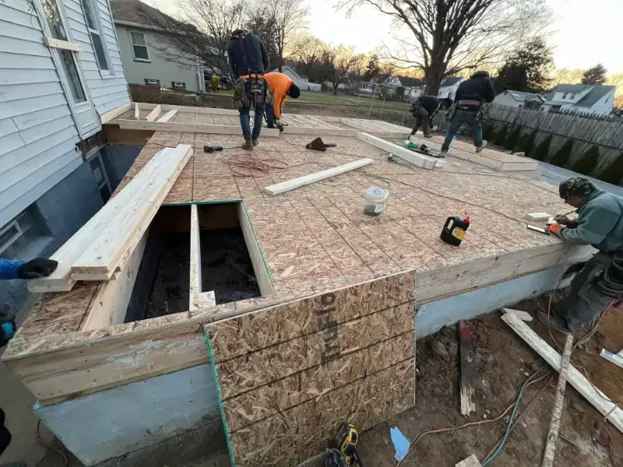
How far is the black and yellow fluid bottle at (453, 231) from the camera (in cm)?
249.1
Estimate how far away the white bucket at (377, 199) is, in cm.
293.8
